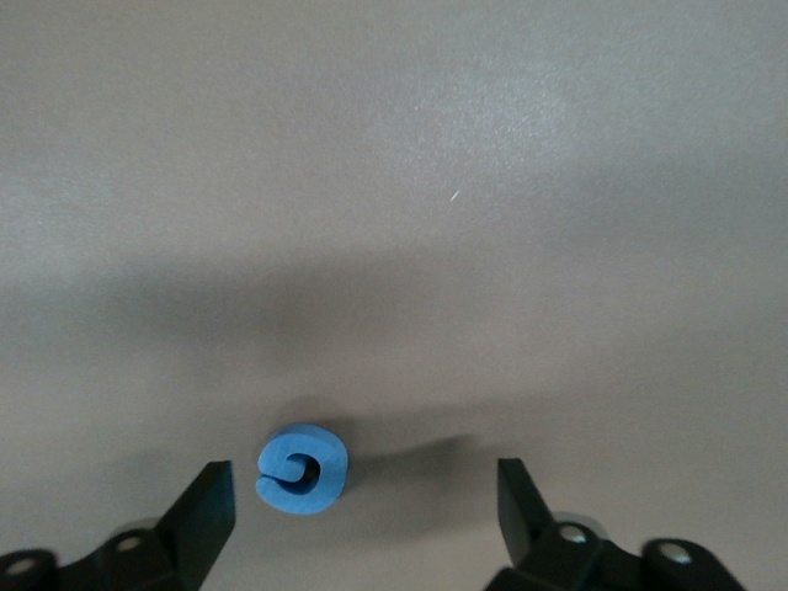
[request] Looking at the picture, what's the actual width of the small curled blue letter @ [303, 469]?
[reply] 31 mm
